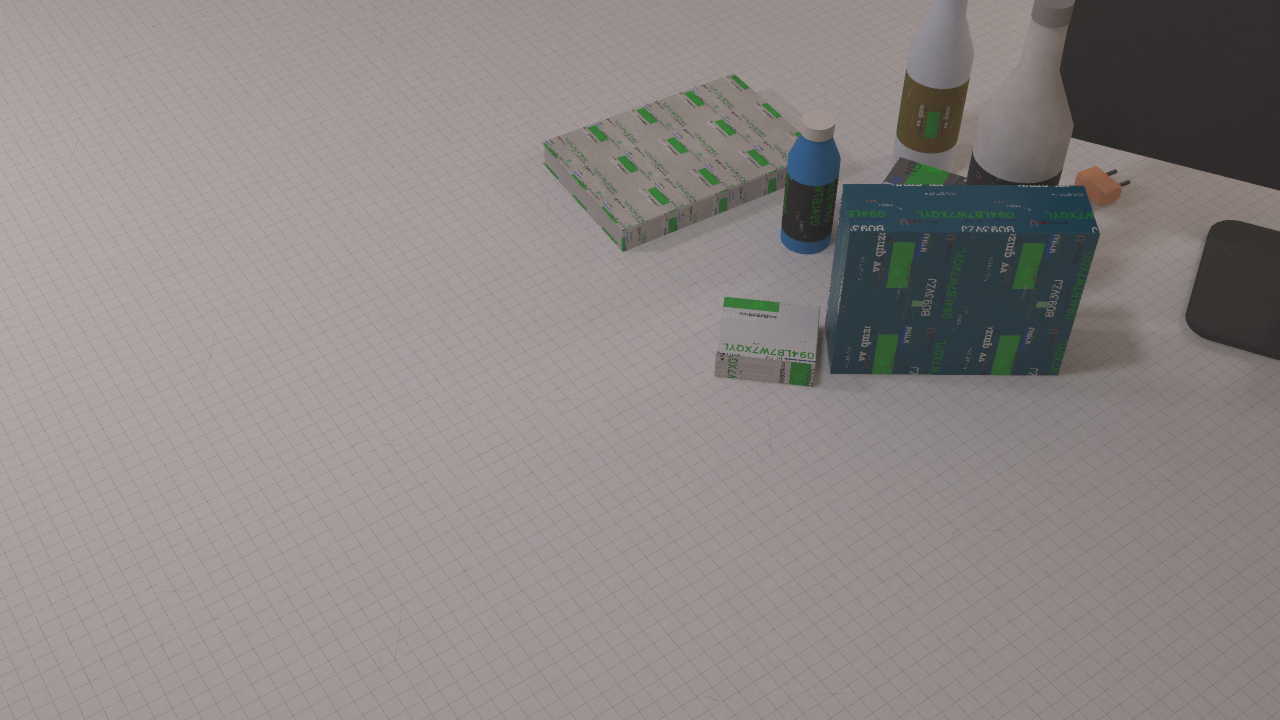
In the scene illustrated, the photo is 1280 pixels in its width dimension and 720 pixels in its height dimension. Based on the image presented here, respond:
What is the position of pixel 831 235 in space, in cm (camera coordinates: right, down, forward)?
(18.2, -11.8, 139.0)

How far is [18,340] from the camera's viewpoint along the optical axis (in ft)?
4.224

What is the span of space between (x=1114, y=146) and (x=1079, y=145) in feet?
0.651

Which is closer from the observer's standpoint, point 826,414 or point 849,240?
point 849,240

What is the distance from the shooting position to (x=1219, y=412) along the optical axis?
4.041 feet

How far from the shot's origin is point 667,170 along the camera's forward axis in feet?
4.646

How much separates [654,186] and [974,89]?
39.6cm

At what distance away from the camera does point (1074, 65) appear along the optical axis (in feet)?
4.130

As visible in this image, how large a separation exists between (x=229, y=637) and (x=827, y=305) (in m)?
0.570

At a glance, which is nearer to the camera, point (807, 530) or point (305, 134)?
point (807, 530)

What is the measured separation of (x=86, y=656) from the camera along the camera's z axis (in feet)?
3.479

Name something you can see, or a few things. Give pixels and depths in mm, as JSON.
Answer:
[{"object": "bottle", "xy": [811, 185], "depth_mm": 1312}]

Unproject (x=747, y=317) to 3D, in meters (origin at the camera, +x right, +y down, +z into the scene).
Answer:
(0.093, -0.037, 1.268)

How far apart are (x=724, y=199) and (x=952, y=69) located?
24.2 cm

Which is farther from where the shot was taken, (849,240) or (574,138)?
(574,138)

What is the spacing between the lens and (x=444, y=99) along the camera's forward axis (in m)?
1.541

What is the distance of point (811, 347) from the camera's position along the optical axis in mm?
1243

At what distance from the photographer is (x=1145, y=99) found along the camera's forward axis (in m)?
1.252
